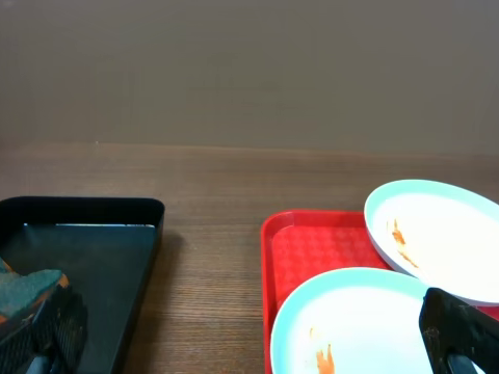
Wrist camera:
In which direction and by how much should the end effector translate sideways to align with the pale mint-white round plate @ (450, 239)? Reply in plain English.
Approximately 23.0 cm to the right.
What side-to-side motion aligns the claw with the black tray @ (89, 237)? Reply in plain English.
I'd say 18.1 cm to the left.
Left or right: where is the large red rectangular plastic tray @ (316, 242) relative to the jaws? Reply in plain English.
Right, judging by the image.
